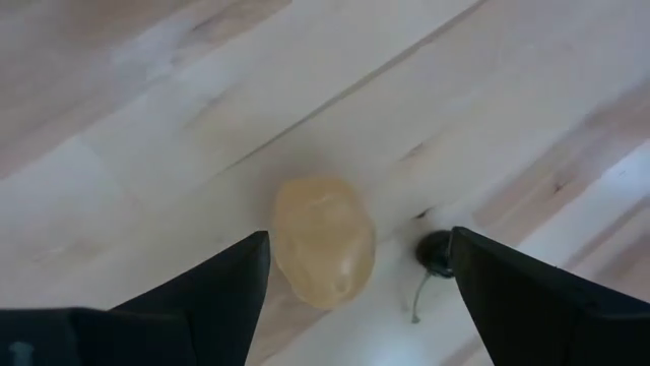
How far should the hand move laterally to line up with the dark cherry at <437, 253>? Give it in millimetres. Estimate: 45 mm right.
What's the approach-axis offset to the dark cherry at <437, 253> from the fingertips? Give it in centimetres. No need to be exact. 5 cm.
